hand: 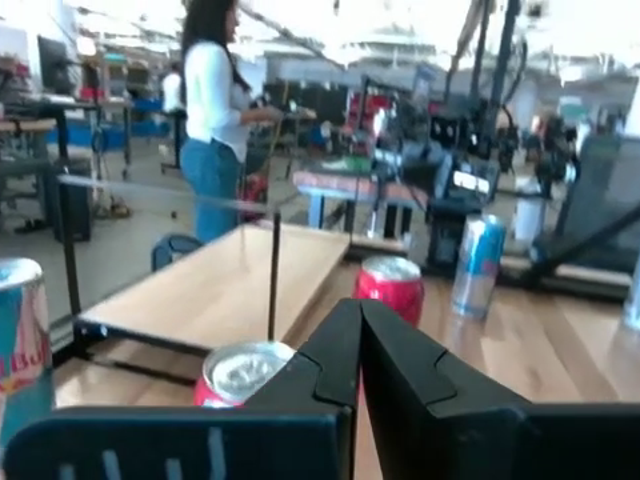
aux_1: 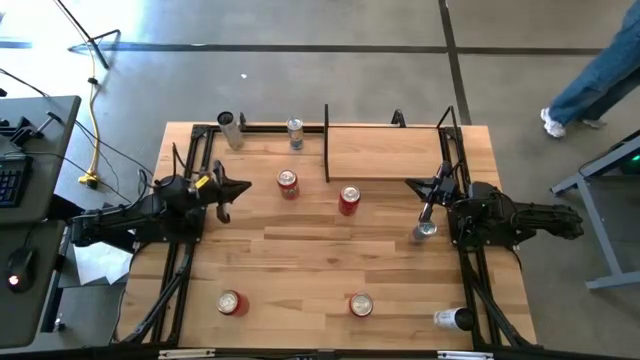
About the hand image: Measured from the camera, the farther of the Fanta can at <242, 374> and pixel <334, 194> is pixel <334, 194>.
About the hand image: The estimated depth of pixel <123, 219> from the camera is 3.88 meters.
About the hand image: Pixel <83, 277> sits 2.64 meters from the camera.
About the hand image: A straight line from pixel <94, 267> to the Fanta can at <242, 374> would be 2.97 meters long.
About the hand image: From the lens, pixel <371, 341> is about 0.08 meters away.
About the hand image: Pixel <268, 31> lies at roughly 3.86 meters from the camera.
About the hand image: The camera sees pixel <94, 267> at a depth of 2.81 meters.
